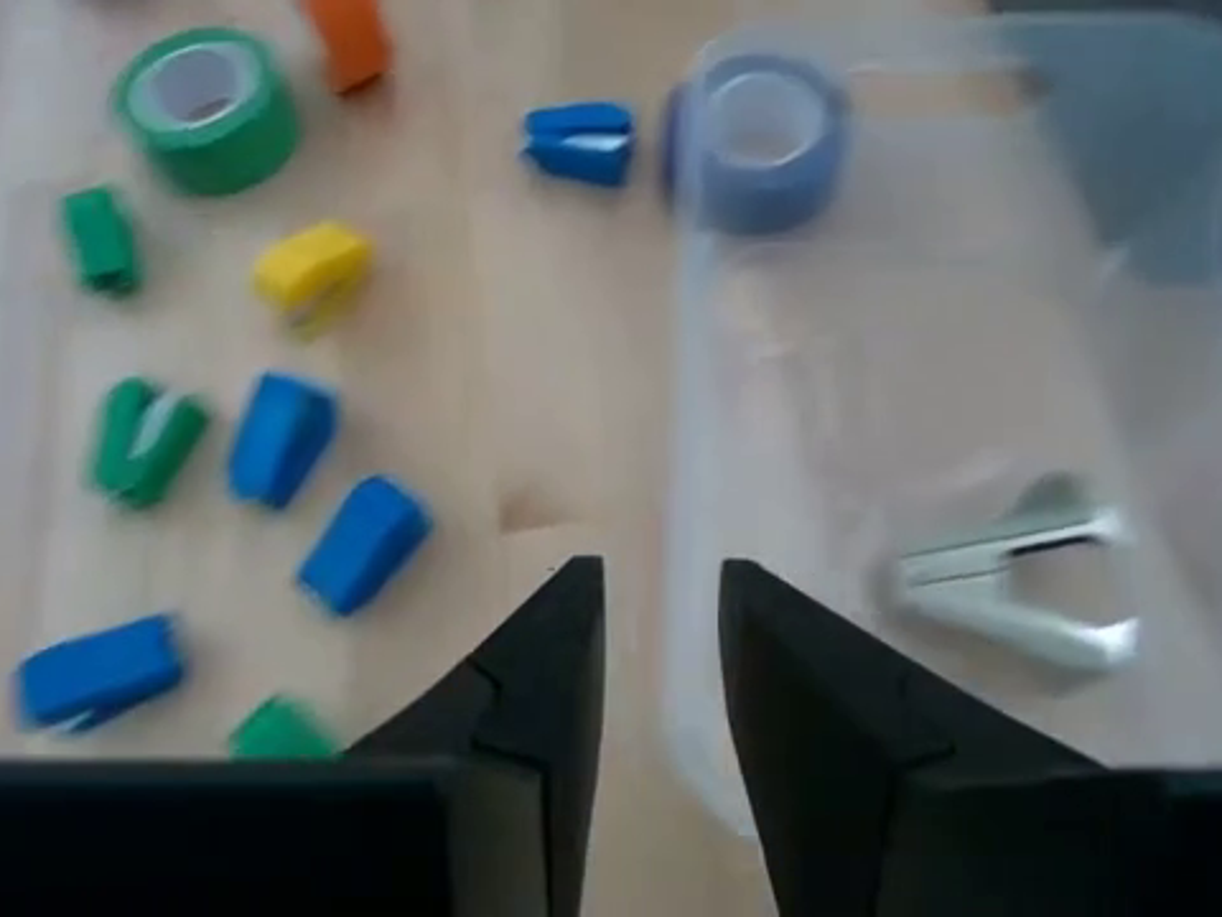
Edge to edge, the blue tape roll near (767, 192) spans sixty-one millimetres.
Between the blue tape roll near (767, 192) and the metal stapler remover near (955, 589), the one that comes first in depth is the metal stapler remover.
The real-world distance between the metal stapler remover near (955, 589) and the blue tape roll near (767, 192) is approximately one hundred thirty-nine millimetres.
